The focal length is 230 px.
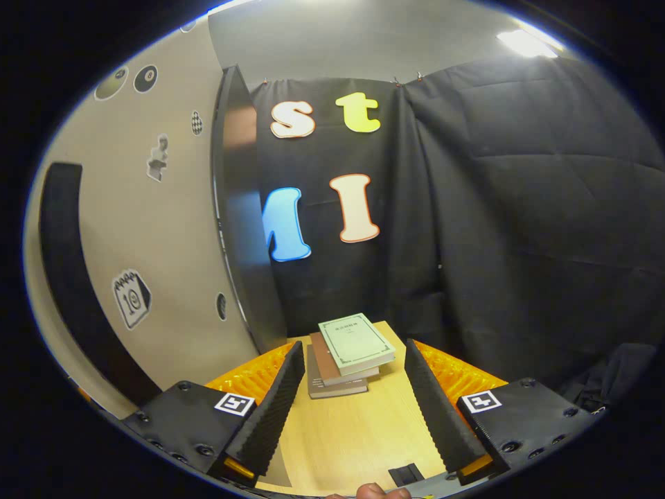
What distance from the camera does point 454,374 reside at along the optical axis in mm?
83

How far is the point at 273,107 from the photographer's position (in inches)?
28.47

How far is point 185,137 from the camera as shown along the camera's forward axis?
0.197 metres

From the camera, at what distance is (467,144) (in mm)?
642

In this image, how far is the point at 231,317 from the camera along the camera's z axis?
0.312m

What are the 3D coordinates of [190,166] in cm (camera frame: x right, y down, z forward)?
(-18.7, -12.2, 22.8)

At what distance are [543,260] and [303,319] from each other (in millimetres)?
918

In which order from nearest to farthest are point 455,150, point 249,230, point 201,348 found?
1. point 201,348
2. point 249,230
3. point 455,150

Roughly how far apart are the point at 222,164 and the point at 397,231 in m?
0.701

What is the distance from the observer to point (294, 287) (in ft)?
2.690

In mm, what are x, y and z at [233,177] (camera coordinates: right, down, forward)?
(-182, -146, 354)

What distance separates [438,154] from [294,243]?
2.322 ft

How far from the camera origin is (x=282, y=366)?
10.8cm

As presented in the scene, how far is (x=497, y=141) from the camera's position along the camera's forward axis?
1.749ft

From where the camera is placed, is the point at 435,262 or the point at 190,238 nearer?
the point at 190,238

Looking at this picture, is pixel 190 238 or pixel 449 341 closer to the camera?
pixel 190 238

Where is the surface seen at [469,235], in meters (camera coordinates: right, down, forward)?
(0.505, -0.063, 0.710)

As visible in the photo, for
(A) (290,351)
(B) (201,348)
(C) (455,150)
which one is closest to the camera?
(A) (290,351)

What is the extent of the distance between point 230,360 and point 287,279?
0.553 m

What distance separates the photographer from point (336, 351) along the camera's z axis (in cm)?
55.0

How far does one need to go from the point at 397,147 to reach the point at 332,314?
837 millimetres

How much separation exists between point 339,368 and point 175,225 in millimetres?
507

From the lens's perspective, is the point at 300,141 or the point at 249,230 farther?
the point at 300,141
